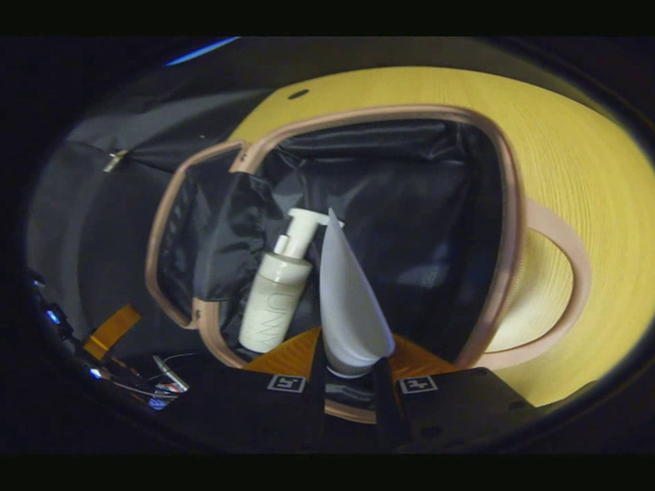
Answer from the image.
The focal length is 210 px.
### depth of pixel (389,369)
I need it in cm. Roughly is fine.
8 cm.

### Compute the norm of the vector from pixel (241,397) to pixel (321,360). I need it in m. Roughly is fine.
About 0.05 m.

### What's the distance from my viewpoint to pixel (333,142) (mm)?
The depth is 180 mm.

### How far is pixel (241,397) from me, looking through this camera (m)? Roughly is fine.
Its depth is about 0.05 m.

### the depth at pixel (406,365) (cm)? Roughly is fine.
Roughly 8 cm from the viewpoint.

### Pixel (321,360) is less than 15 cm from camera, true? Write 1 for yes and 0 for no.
1

